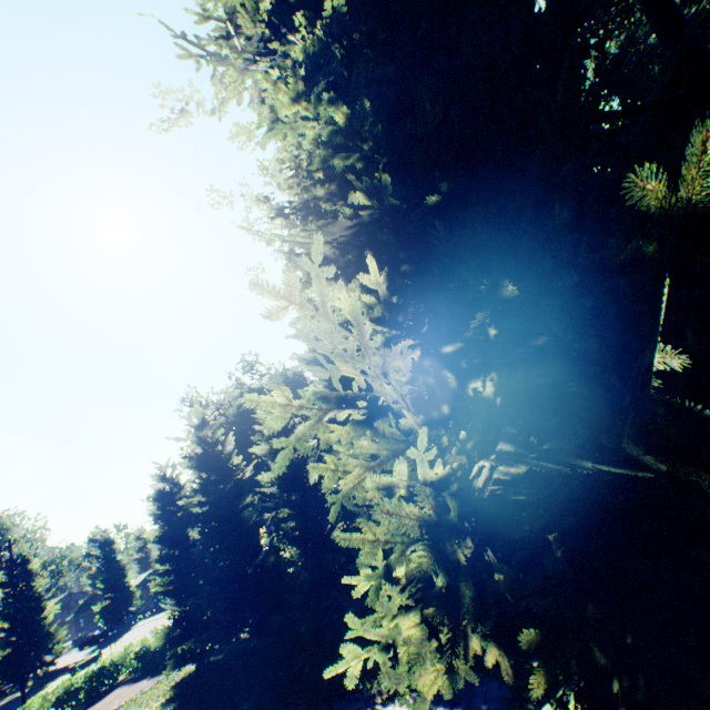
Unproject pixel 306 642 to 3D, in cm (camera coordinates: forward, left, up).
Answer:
(1672, 227, -1356)

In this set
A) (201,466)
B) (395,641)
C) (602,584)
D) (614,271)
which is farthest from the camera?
(201,466)

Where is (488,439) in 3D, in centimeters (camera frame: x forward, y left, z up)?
(507, -191, -121)

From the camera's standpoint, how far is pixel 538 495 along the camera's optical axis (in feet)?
14.2

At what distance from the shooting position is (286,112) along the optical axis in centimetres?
652

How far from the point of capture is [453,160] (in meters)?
6.21

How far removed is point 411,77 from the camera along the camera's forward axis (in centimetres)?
607

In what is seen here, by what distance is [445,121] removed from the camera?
651cm

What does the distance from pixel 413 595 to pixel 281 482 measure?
559 inches

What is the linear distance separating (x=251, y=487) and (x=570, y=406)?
127 ft

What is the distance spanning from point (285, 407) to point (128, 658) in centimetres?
3259

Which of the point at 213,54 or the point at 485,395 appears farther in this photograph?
the point at 213,54

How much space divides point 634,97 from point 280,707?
34.7m

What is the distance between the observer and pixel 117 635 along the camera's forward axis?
53.1m

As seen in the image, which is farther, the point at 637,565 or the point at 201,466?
the point at 201,466

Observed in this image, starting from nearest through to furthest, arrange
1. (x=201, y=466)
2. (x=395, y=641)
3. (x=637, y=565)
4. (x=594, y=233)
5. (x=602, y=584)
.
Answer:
(x=637, y=565), (x=602, y=584), (x=395, y=641), (x=594, y=233), (x=201, y=466)

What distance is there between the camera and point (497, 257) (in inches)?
225

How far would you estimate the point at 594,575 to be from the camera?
3965mm

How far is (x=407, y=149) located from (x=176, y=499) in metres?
25.1

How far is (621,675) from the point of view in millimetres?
3525

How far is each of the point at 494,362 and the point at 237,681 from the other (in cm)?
1989

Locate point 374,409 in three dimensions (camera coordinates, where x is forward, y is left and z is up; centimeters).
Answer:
(610, -33, -94)

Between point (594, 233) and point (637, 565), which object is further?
point (594, 233)
